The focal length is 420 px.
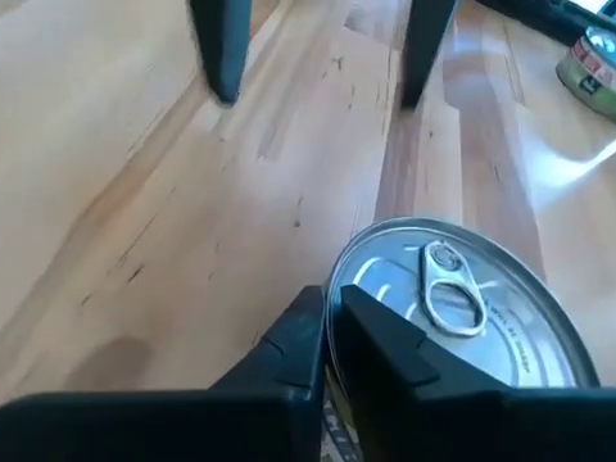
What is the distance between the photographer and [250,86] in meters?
0.178

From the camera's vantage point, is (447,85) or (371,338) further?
(447,85)

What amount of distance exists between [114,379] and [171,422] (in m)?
0.076

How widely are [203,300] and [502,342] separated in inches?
3.44

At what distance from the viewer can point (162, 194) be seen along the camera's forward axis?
0.435 ft

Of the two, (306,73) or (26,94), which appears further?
(306,73)

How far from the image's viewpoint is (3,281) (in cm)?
10.2

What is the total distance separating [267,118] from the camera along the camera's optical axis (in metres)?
0.170

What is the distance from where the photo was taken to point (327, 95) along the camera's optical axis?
19.3cm

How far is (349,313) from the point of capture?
89 mm

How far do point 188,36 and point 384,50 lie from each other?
0.110 metres

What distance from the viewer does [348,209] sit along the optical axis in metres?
0.156

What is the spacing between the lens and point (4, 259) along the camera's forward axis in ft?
0.344

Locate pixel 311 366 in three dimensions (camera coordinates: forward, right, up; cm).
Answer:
(6.4, 0.0, -2.1)

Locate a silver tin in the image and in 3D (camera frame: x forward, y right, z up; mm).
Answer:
(457, 308), at (122, 44, -23)

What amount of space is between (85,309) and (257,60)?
0.134 meters

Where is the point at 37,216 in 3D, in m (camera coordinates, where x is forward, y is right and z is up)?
(0.114, -0.076, 0.004)
